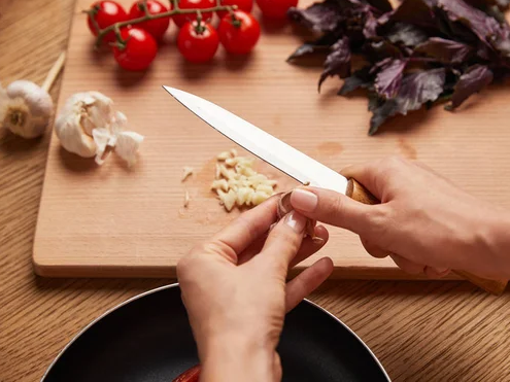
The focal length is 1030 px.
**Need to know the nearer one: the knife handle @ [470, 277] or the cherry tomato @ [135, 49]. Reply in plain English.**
That's the knife handle.

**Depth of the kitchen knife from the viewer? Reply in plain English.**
The depth is 635 millimeters.

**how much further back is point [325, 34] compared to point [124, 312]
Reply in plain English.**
About 153 millimeters further away.

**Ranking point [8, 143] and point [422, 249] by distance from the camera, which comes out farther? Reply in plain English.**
My answer is point [8, 143].

